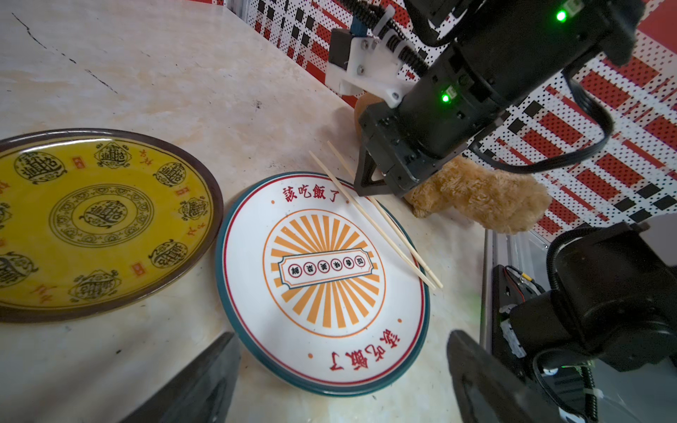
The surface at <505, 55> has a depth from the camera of 13.2 centimetres.
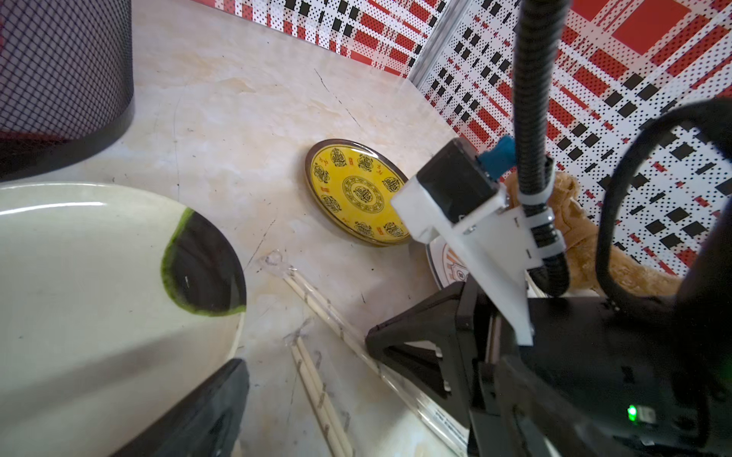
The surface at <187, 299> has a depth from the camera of 15.3 centimetres.
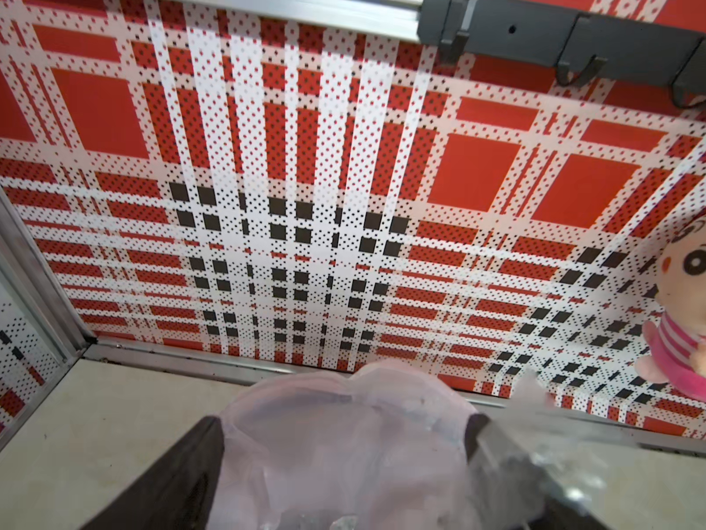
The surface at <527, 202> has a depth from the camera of 32.1 centimetres.
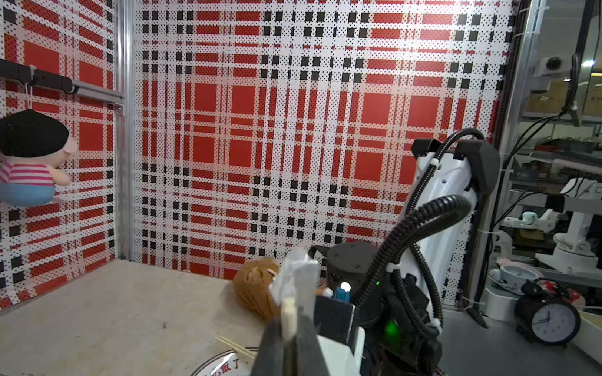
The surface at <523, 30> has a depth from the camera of 58.5 centimetres.
